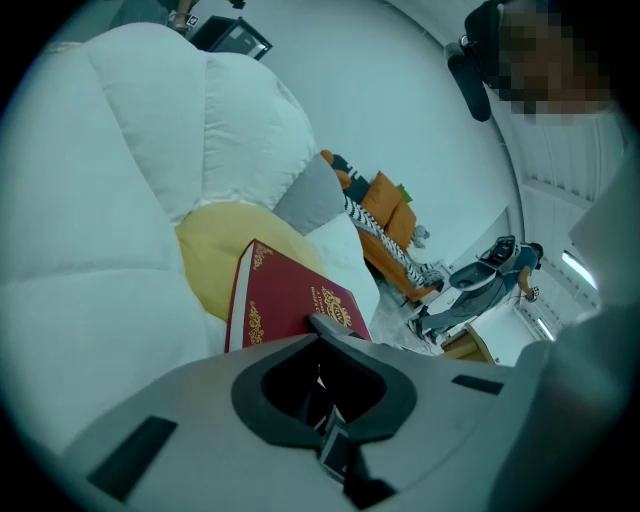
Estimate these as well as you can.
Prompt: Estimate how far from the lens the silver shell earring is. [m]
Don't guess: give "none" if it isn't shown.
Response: none

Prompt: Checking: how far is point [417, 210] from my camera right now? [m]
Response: 1.60 meters

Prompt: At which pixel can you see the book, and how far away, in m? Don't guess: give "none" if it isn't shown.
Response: [291, 301], 0.19 meters

